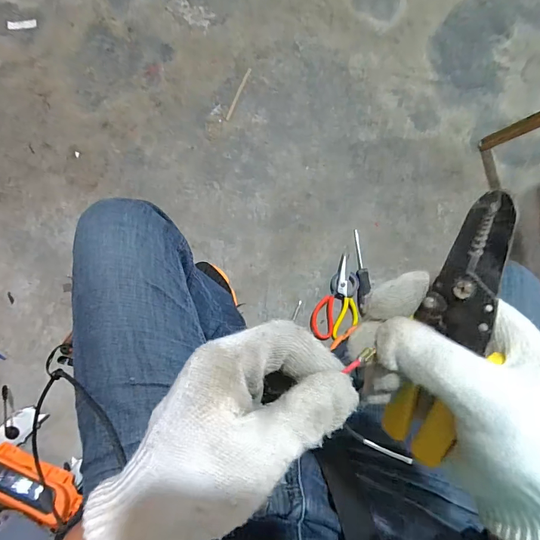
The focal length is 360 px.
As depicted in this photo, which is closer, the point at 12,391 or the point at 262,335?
the point at 262,335

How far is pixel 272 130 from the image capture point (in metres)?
0.88

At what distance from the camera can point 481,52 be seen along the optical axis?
0.90 meters

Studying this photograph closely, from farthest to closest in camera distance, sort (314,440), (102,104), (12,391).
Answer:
1. (102,104)
2. (12,391)
3. (314,440)

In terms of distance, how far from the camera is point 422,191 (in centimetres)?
87.4

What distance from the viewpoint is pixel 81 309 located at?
0.36 m

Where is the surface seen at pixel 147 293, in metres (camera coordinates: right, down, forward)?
(-0.127, 0.025, 0.368)

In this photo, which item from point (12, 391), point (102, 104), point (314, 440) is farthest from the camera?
point (102, 104)

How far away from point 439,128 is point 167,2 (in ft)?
2.47

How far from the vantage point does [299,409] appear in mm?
174

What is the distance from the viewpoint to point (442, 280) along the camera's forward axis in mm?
199

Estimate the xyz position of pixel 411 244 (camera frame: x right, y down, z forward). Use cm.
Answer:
(33.6, -6.1, 86.3)

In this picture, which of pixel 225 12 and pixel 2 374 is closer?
pixel 2 374

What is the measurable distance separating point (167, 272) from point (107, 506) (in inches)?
9.95

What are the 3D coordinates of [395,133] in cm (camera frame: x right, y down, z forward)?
(30.5, -33.0, 88.0)

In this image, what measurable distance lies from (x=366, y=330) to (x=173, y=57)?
94.7 centimetres

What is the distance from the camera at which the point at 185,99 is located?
884 mm

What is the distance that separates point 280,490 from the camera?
0.31 metres

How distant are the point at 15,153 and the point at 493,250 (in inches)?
41.61

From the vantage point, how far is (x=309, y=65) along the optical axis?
0.89 metres

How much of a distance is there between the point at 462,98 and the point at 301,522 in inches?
38.26

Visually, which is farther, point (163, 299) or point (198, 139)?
point (198, 139)

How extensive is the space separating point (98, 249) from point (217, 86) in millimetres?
683
